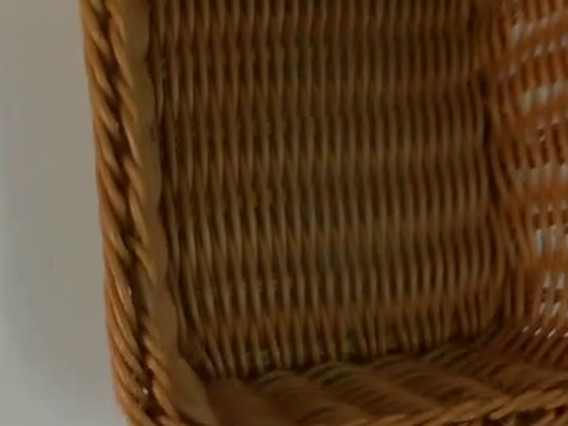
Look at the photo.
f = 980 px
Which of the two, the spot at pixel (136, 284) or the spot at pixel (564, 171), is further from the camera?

The spot at pixel (564, 171), I'd say.

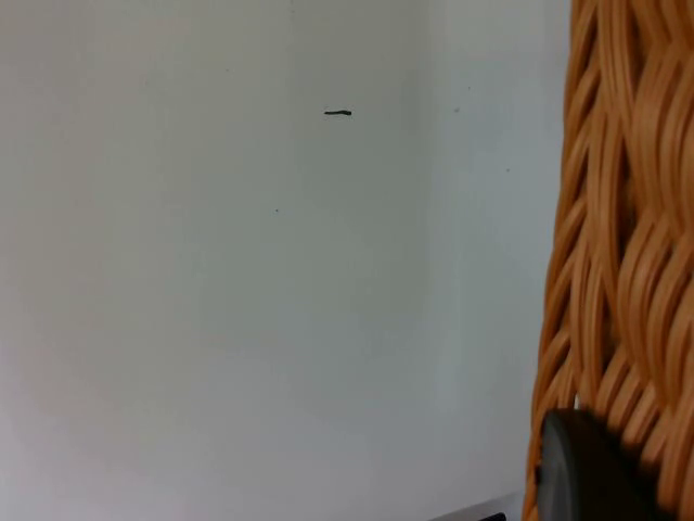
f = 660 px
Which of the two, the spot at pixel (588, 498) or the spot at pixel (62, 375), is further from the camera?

The spot at pixel (62, 375), I'd say.

